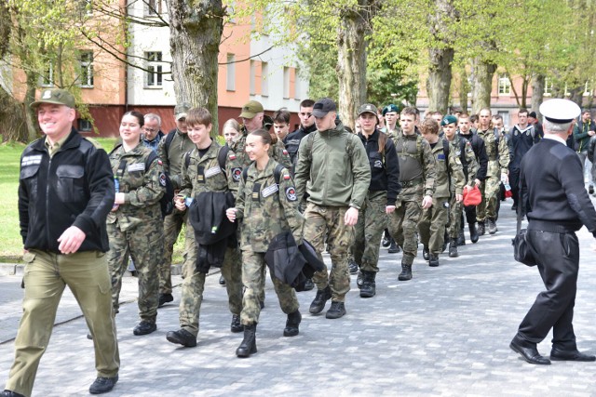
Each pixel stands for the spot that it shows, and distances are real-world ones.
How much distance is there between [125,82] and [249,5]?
26.4 meters

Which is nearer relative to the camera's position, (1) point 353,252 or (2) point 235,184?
(2) point 235,184

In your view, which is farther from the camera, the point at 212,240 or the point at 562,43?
the point at 562,43

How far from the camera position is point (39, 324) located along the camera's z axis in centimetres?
565

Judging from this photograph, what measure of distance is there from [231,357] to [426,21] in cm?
2196

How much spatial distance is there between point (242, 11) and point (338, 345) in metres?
12.5

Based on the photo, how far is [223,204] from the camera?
25.2 ft

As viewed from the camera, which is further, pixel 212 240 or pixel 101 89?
pixel 101 89

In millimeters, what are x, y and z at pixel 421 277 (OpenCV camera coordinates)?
(1475, 946, 11344)

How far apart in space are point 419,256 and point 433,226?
3.21 ft

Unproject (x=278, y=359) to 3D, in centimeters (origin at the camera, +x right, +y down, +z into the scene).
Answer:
(-14, 119, 703)

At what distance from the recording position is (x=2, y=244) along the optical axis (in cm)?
1301

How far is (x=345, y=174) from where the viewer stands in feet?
29.2

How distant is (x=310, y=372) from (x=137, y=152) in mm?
2416

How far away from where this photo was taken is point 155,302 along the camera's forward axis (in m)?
7.93

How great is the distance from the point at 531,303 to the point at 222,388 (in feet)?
14.2

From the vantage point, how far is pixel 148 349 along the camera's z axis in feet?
24.1

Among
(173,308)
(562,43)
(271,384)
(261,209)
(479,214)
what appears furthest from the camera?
(562,43)

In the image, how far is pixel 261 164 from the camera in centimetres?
752

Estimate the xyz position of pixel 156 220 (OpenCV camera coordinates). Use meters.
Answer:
(-1.18, 0.19, 7.93)

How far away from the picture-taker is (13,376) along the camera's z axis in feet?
18.1

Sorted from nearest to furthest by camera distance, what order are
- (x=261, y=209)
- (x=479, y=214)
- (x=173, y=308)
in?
(x=261, y=209)
(x=173, y=308)
(x=479, y=214)

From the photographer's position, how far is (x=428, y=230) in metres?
12.6
